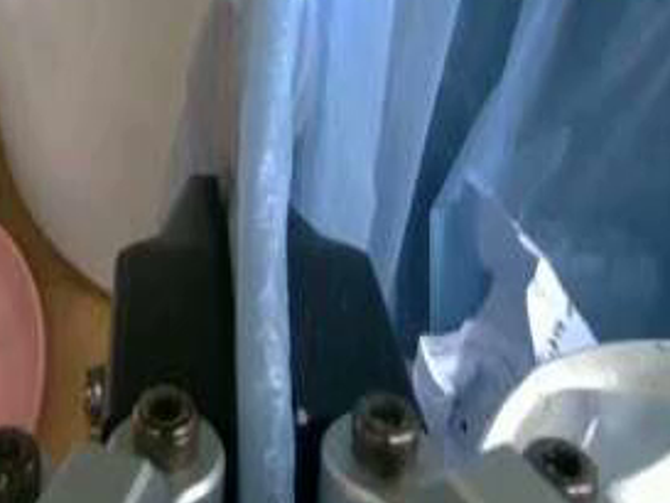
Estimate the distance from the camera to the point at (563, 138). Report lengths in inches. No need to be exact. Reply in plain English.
As far as I can tell, the point at (563, 138) is 10 inches from the camera.
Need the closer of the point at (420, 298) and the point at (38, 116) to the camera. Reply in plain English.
Of the point at (420, 298) and the point at (38, 116), the lower depth value goes to the point at (420, 298).
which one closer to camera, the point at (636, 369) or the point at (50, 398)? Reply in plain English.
Of the point at (636, 369) and the point at (50, 398), the one in front from the camera's view is the point at (636, 369).
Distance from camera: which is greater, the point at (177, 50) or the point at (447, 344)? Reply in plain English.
Seen from the camera, of the point at (177, 50) and the point at (447, 344) the further one is the point at (177, 50).
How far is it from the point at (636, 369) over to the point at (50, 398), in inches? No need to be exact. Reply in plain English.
Between the point at (636, 369) and the point at (50, 398), the distance is 14 inches.
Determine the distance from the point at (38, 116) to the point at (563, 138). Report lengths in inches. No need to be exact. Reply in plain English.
distance from the point at (38, 116) to the point at (563, 138) is roughly 11 inches
